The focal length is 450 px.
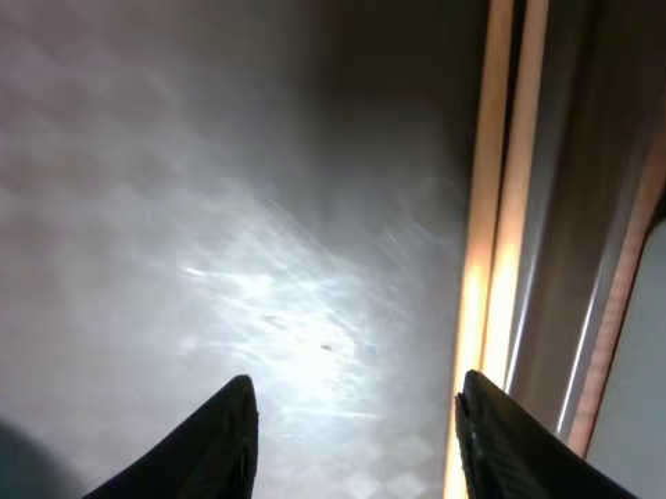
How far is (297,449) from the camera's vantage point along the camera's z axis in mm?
154

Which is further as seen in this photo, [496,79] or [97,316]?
[97,316]

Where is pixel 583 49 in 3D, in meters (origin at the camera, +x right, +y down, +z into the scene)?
(0.059, -0.047, 0.102)

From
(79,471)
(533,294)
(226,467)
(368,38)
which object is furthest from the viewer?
(79,471)

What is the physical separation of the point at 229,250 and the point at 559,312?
9.6 centimetres

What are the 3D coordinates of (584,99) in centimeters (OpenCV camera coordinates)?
(6.1, -3.7, 10.6)

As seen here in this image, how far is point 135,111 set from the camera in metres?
0.111

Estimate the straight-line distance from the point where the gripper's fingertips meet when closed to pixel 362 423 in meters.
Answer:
0.059

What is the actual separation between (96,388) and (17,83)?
0.091m

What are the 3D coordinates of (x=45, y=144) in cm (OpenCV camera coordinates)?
(-7.2, -2.6, 11.5)

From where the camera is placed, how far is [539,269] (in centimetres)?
12.3

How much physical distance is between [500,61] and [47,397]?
164 millimetres

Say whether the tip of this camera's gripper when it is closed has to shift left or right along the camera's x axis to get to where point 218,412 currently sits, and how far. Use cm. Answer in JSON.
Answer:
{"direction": "left", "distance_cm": 2.4}

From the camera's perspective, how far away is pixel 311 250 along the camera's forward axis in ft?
0.410

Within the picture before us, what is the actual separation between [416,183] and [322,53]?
39mm

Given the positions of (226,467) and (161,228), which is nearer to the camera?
(226,467)

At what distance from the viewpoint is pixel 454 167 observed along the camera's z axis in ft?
0.377

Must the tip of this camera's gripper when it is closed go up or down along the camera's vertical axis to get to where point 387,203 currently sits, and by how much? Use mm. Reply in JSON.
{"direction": "up", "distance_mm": 47}

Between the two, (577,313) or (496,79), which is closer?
(496,79)

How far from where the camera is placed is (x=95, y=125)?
0.113 metres

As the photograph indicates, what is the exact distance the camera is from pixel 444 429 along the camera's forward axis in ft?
0.490

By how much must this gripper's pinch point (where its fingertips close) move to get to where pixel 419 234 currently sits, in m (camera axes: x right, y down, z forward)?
(0.020, -0.038, 0.028)

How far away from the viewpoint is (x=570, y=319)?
0.128 meters

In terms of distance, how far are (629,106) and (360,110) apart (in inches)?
2.58

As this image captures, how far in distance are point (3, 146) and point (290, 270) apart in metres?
0.079

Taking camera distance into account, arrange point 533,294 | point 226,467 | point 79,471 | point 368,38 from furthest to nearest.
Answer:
point 79,471, point 533,294, point 368,38, point 226,467

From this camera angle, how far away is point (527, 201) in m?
0.116
